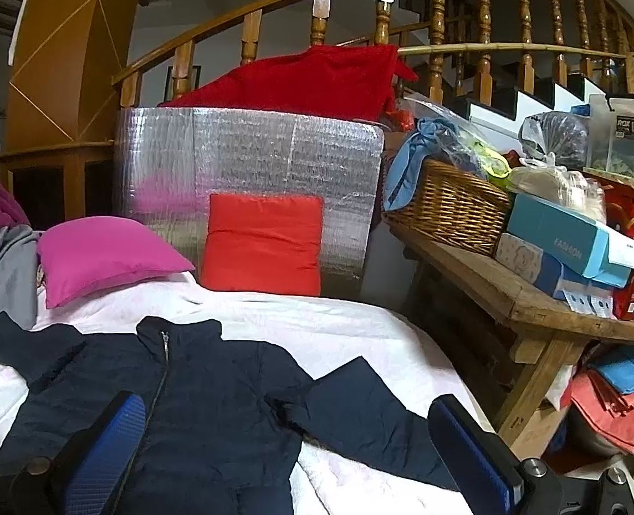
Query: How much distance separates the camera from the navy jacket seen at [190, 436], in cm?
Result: Around 43.0cm.
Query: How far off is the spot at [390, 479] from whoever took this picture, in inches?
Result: The depth is 16.6in.
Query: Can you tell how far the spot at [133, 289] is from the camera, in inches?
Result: Depth: 31.6in.
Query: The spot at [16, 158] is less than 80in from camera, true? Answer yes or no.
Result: Yes.
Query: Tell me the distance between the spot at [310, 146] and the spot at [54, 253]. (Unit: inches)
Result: My estimate is 35.3in.
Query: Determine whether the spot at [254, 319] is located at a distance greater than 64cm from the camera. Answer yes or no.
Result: Yes.
